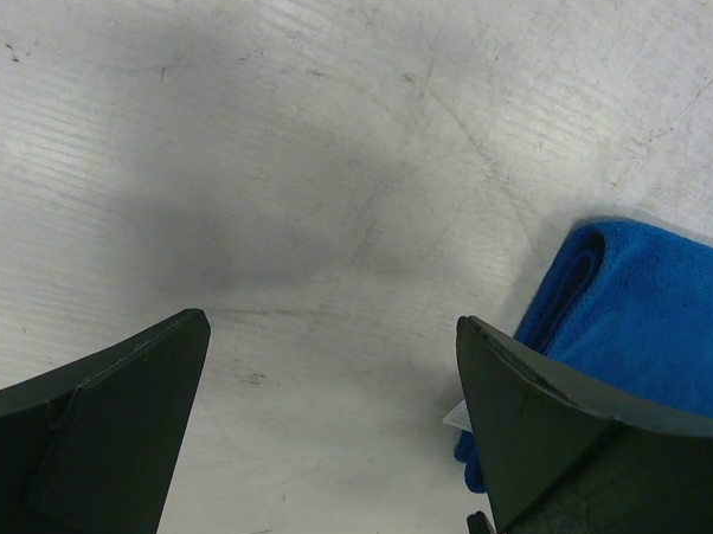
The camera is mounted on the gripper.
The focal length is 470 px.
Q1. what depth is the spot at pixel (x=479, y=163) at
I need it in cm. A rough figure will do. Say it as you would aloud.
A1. Seventeen centimetres

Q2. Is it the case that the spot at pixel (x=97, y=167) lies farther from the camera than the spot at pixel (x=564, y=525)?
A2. Yep

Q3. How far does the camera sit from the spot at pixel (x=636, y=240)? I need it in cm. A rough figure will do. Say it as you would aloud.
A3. Twenty centimetres

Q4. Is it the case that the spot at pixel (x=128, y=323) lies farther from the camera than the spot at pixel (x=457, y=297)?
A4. Nope

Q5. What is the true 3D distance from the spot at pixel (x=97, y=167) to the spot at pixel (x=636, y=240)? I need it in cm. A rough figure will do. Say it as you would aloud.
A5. Twenty centimetres

